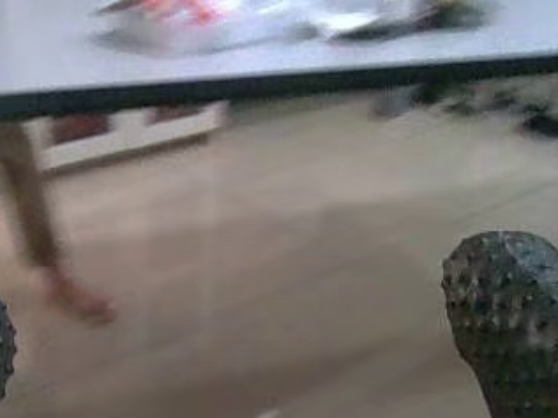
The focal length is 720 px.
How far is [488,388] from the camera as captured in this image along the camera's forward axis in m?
0.088

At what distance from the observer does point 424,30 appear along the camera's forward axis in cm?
86.9

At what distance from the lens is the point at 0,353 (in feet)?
0.304

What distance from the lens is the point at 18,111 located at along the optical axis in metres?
0.590

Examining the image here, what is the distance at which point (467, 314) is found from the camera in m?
0.095

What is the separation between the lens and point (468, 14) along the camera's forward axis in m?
0.887

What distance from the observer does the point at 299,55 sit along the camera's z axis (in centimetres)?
74.0

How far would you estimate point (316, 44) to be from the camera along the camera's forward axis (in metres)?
0.778

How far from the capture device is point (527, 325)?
8.1 cm
